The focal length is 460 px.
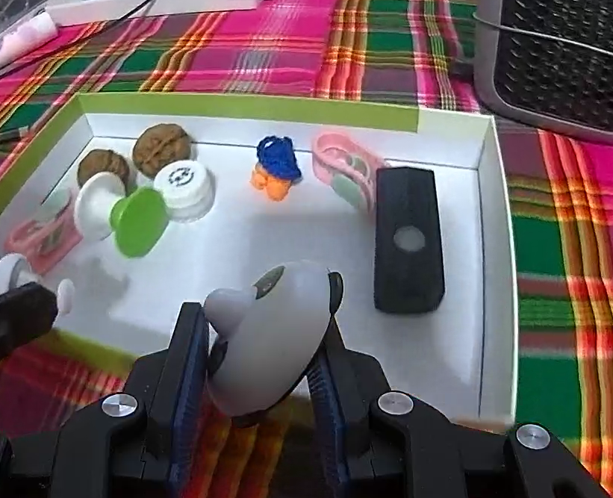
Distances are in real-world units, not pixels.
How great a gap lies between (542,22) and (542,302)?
0.140 meters

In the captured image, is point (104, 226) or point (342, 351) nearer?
point (342, 351)

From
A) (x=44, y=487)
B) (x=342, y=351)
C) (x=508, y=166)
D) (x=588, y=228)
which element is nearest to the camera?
(x=44, y=487)

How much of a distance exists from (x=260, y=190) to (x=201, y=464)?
13.4 cm

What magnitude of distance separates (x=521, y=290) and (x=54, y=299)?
18.3 centimetres

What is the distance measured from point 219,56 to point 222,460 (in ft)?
0.927

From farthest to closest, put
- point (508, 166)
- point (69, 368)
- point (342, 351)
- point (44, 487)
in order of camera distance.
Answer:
point (508, 166), point (69, 368), point (342, 351), point (44, 487)

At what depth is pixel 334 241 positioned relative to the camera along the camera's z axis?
0.682 feet

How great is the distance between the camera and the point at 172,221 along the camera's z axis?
220 millimetres

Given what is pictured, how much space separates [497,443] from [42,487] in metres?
0.083

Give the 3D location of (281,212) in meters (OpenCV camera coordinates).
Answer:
(-0.012, -0.017, 0.220)

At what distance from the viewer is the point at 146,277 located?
201mm

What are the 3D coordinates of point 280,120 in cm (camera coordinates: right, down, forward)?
(-1.3, -6.6, 23.2)

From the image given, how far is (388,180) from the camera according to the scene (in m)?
0.199

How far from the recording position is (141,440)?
7.5 cm

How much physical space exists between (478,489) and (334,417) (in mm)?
31

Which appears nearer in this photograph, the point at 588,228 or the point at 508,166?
the point at 588,228

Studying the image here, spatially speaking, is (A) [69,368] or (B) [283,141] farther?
(B) [283,141]

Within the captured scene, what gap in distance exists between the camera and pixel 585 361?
0.531 ft

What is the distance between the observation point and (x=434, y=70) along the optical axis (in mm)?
295

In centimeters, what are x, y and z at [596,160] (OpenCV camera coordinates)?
(17.3, -4.6, 23.0)

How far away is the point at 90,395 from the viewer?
0.165 meters

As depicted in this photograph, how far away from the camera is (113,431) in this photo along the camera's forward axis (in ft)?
0.233
